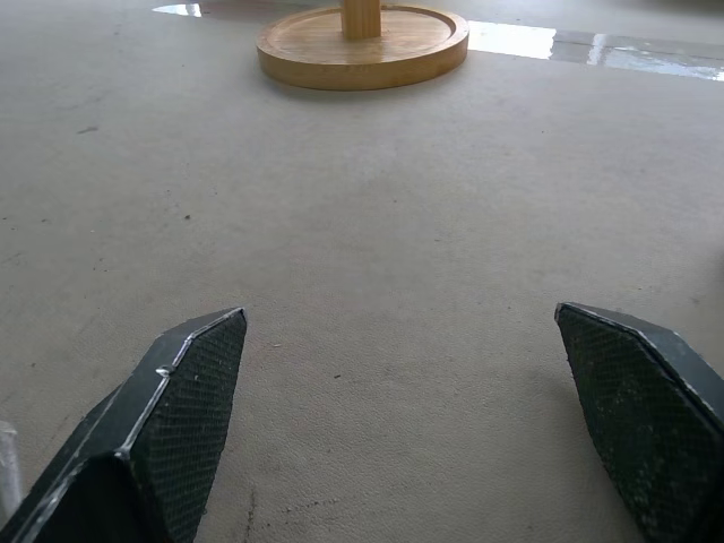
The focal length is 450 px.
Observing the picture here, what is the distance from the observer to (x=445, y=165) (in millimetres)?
175

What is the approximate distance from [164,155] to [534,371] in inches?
6.70

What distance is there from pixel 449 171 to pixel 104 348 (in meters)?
0.130

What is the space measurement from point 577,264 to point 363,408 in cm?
7.7

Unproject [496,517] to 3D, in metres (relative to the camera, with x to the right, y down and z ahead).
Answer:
(0.026, 0.046, 0.082)

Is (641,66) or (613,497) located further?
(641,66)

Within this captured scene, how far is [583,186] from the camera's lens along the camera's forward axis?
0.160m

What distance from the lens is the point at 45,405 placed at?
102mm

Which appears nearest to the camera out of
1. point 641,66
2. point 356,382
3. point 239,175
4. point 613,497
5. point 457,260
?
point 613,497

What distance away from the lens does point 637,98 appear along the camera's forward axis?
21.4 centimetres

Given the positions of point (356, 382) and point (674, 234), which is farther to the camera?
point (674, 234)

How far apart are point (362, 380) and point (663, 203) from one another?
123mm

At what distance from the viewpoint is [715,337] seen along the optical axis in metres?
0.109

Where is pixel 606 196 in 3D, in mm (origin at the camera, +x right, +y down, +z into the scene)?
(88, -26, 155)

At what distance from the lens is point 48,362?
4.39 inches

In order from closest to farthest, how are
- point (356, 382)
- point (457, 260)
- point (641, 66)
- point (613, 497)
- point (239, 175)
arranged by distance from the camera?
1. point (613, 497)
2. point (356, 382)
3. point (457, 260)
4. point (239, 175)
5. point (641, 66)

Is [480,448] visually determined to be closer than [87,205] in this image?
Yes

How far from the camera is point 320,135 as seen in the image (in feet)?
0.653

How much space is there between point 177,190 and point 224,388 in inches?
4.39

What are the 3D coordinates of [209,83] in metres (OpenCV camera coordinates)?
(-0.083, -0.107, 0.253)

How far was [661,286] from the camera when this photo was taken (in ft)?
0.402

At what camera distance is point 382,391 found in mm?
103

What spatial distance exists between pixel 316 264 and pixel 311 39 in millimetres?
186
